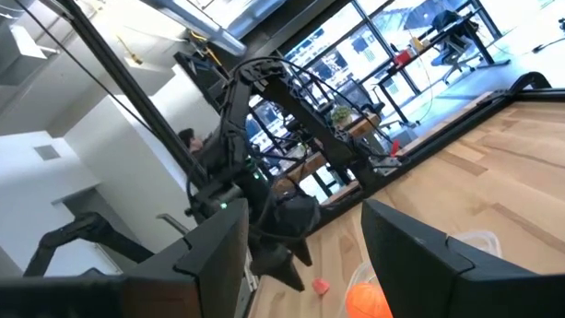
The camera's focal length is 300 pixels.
**Looking at this photo, would you say point column 226, row 310 is nearer to the camera than point column 286, row 293?**
yep

**Estimate how far from the lens point column 517, row 254 is. Answer in metres. Number only.**
0.330

**Between point column 158, row 18 and point column 517, row 254, how far is it in metres? Number only.**
3.842

